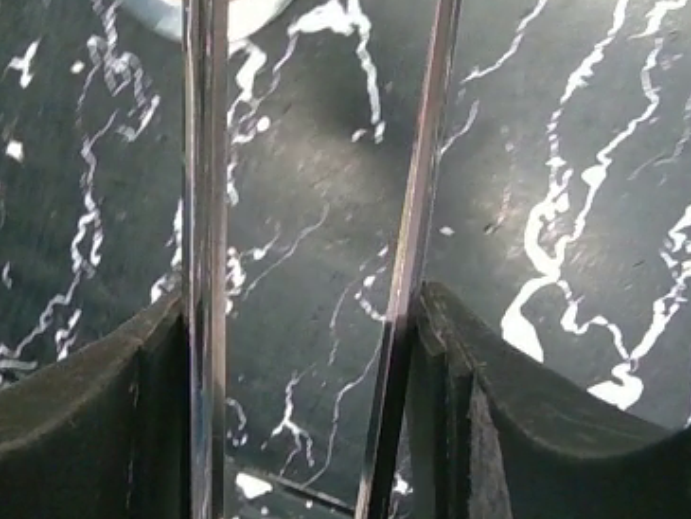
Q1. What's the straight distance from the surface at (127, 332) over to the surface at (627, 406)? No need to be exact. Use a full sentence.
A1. The straight-line distance between the surface at (127, 332) and the surface at (627, 406) is 25 cm.

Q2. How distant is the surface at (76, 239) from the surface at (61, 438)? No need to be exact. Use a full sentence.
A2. Between the surface at (61, 438) and the surface at (76, 239), the distance is 24 cm.

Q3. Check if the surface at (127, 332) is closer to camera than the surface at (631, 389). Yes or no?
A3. Yes

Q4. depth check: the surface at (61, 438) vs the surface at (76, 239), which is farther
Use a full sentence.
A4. When the surface at (61, 438) and the surface at (76, 239) are compared by camera distance, the farther is the surface at (76, 239).

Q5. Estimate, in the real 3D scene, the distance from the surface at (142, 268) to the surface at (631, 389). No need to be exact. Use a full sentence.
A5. As the crow flies, the surface at (142, 268) to the surface at (631, 389) is 20 cm.

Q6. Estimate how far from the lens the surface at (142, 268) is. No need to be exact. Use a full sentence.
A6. The range from the camera to the surface at (142, 268) is 30 cm.

